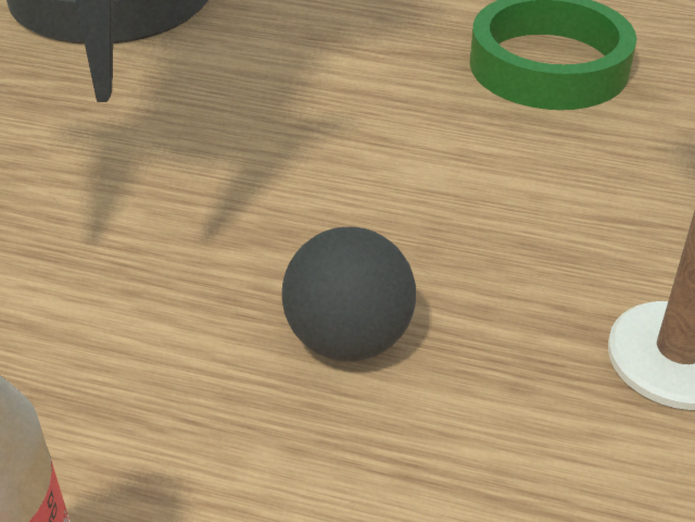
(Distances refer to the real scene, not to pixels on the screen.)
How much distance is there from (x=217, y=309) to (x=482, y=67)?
0.235m

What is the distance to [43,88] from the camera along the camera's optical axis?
607 millimetres

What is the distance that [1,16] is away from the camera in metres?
0.671

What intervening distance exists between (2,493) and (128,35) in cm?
43.2

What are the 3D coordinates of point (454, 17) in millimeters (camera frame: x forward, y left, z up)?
(671, -69, 158)

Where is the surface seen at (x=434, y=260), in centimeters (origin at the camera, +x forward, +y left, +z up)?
(49.5, -4.2, 0.0)

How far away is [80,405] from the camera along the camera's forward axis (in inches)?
16.83

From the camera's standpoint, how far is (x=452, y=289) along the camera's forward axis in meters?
0.480

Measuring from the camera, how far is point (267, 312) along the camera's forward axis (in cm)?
46.8

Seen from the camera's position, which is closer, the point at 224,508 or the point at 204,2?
the point at 224,508

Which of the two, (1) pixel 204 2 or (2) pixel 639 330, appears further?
(1) pixel 204 2

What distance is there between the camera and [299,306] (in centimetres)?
41.7

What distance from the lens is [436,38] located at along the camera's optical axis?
2.137ft

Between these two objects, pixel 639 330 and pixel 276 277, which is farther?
pixel 276 277

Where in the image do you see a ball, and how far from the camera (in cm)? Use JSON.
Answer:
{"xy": [349, 294], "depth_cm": 40.8}

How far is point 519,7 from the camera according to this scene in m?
0.638

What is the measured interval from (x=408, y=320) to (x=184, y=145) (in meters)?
0.199

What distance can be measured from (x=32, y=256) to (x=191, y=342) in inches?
3.96
